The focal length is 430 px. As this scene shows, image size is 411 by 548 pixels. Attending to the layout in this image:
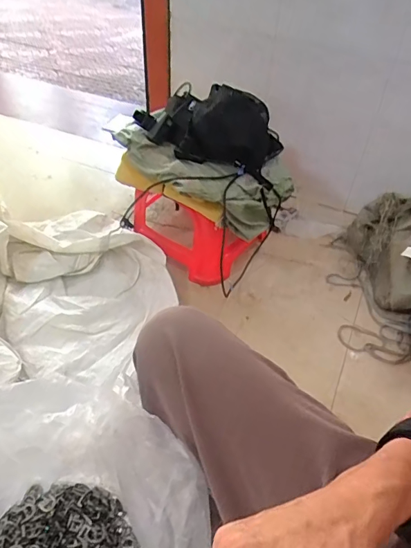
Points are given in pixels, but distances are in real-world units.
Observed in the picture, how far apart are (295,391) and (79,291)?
769 millimetres

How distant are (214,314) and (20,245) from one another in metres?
0.543

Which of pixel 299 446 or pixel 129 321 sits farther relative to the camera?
pixel 129 321

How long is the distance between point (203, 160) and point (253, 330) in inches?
16.03

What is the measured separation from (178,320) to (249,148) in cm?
53.7

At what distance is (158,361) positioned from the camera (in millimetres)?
430

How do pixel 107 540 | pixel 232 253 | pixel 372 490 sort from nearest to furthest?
pixel 372 490, pixel 107 540, pixel 232 253

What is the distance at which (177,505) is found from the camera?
1.370 feet

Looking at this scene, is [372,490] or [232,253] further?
[232,253]

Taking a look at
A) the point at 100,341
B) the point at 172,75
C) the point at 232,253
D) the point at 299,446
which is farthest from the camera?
the point at 172,75

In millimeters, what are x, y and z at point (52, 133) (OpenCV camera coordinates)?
(-543, -497, 1537)

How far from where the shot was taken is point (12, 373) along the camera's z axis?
0.817m

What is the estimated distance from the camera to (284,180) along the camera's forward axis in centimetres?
97.5

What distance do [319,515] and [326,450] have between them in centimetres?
16.9

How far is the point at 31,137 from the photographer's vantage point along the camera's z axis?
1.524m

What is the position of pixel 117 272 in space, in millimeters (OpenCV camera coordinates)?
(-222, -3, 1102)

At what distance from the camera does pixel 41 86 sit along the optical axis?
181.5 cm

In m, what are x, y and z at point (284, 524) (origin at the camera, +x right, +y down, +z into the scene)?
(0.039, 0.125, 0.216)

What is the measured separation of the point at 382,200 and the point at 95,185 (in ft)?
2.786

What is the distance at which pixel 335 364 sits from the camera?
3.175 feet

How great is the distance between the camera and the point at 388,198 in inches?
47.39

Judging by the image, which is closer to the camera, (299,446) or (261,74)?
(299,446)

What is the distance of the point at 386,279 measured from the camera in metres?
1.091
